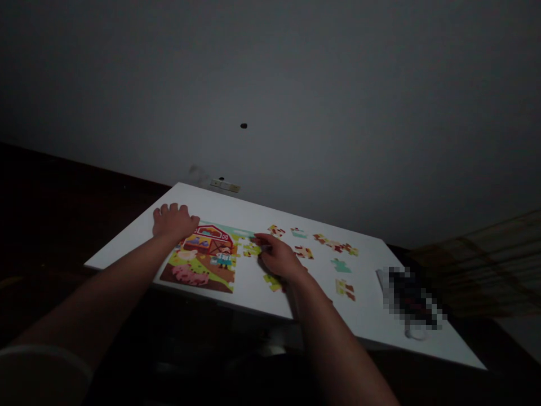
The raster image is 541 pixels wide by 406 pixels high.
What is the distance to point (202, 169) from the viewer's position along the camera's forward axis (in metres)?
1.237

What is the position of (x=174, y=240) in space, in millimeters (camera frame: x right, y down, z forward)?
(-217, 115, 363)

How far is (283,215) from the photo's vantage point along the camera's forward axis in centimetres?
72.9

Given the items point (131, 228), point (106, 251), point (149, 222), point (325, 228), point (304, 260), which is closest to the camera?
point (106, 251)

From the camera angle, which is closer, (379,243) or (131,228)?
(131,228)

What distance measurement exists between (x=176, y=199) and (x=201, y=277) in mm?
320

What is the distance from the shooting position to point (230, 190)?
1448 millimetres

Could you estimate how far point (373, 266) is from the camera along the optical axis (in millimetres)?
668

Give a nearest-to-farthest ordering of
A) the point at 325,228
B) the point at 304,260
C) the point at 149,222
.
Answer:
1. the point at 149,222
2. the point at 304,260
3. the point at 325,228

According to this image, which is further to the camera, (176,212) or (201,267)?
(176,212)

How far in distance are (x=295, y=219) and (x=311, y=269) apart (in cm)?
26.9

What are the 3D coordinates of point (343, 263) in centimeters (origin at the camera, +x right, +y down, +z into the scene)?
(21.6, 24.7, 61.7)

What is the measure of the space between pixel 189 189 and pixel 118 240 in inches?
12.96

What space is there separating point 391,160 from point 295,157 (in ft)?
2.403

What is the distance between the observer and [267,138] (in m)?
1.239

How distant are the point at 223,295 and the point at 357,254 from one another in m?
0.507

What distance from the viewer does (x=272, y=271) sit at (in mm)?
418

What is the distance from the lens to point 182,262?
37.0 cm

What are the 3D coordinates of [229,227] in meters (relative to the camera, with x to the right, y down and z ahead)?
(-0.125, 0.099, 0.520)

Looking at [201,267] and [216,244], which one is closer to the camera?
[201,267]

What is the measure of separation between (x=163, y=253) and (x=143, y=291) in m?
0.094

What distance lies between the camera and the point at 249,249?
490 mm

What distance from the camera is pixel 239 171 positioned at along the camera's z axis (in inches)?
52.71
